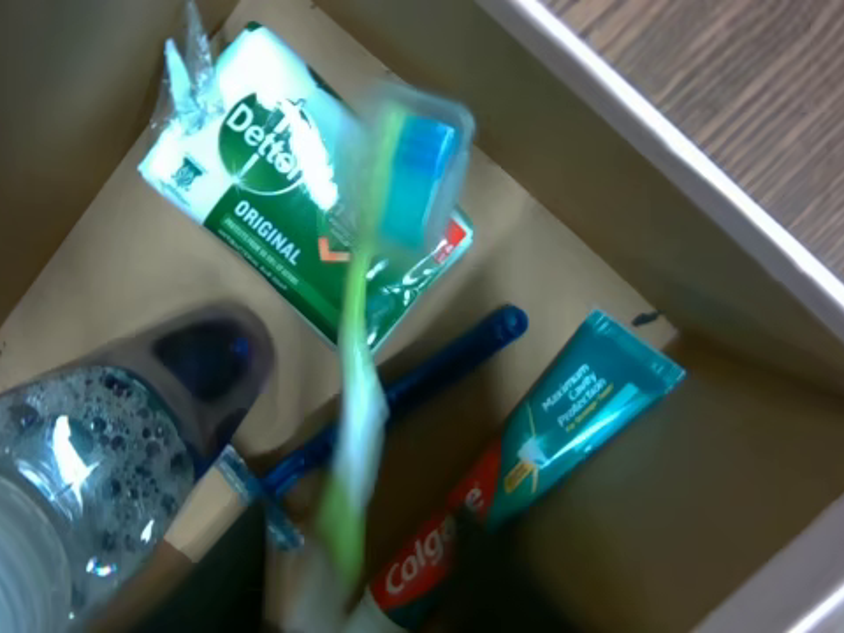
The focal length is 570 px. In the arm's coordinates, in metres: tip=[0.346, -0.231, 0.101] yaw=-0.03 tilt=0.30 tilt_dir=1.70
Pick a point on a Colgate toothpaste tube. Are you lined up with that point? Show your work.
Colgate toothpaste tube: at (609, 377)
Spot straight below the gripper: (374, 368)
Error right in the picture ~ 0.074 m
Error up in the picture ~ 0.003 m
Picture right, in the arm's axes = (cos(yaw), sin(yaw)) = (cos(-0.03), sin(-0.03)) = (1.000, -0.030)
Picture up, in the arm's axes = (-sin(yaw), cos(yaw)) = (0.030, 1.000)
Move = error right * picture right + error up * picture up = 0.074 * (1.000, -0.030) + 0.003 * (0.030, 1.000) = (0.074, 0.001) m
Target = tip + move = (0.346, -0.231) + (0.074, 0.001) = (0.420, -0.230) m
Distance to move = sqrt(0.074**2 + 0.001**2) = 0.074 m
Lined up (within 0.02 m)? 0.074 >= 0.02, so no
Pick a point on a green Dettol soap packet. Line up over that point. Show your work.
Green Dettol soap packet: at (245, 173)
Spot straight below the gripper: (374, 368)
Error right in the picture ~ -0.037 m
Error up in the picture ~ 0.063 m
Picture right, in the arm's axes = (cos(yaw), sin(yaw)) = (cos(-0.03), sin(-0.03)) = (1.000, -0.030)
Picture up, in the arm's axes = (-sin(yaw), cos(yaw)) = (0.030, 1.000)
Move = error right * picture right + error up * picture up = -0.037 * (1.000, -0.030) + 0.063 * (0.030, 1.000) = (-0.035, 0.064) m
Target = tip + move = (0.346, -0.231) + (-0.035, 0.064) = (0.311, -0.167) m
Distance to move = sqrt((-0.035)**2 + 0.064**2) = 0.073 m
Lined up before the move (within 0.02 m)? 0.073 >= 0.02, so no
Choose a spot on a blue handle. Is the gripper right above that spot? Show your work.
Blue handle: at (503, 326)
Spot straight below the gripper: (374, 368)
Error right in the picture ~ 0.044 m
Error up in the picture ~ 0.016 m
Picture right, in the arm's axes = (cos(yaw), sin(yaw)) = (cos(-0.03), sin(-0.03)) = (1.000, -0.030)
Picture up, in the arm's axes = (-sin(yaw), cos(yaw)) = (0.030, 1.000)
Move = error right * picture right + error up * picture up = 0.044 * (1.000, -0.030) + 0.016 * (0.030, 1.000) = (0.044, 0.015) m
Target = tip + move = (0.346, -0.231) + (0.044, 0.015) = (0.390, -0.216) m
Distance to move = sqrt(0.044**2 + 0.015**2) = 0.046 m
Lined up (within 0.02 m)? 0.046 >= 0.02, so no
